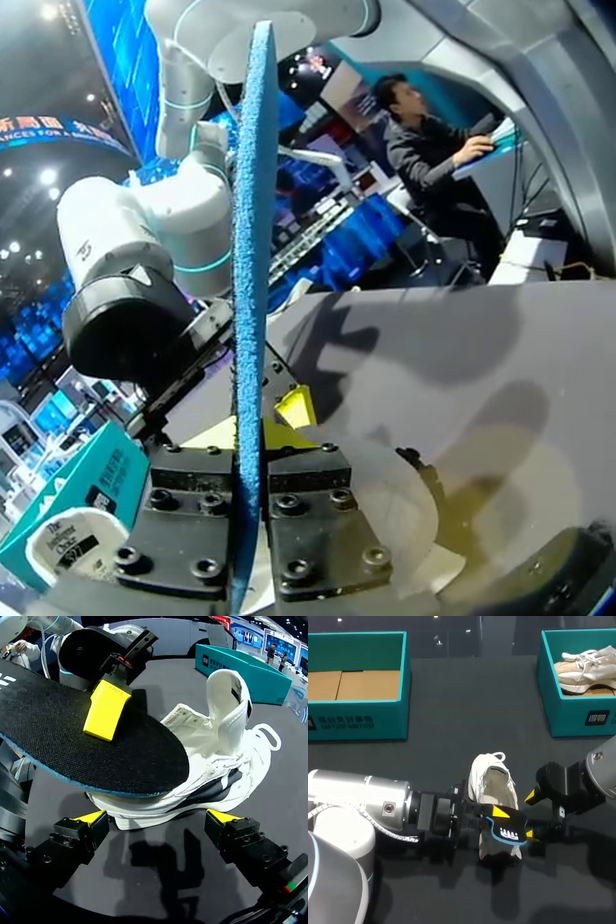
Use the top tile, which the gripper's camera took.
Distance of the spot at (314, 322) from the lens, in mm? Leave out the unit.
639
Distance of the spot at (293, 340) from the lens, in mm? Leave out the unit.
626
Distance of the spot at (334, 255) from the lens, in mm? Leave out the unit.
2547
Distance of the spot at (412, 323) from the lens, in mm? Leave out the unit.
363
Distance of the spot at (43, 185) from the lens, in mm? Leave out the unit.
3039
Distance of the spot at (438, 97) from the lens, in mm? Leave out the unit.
1222
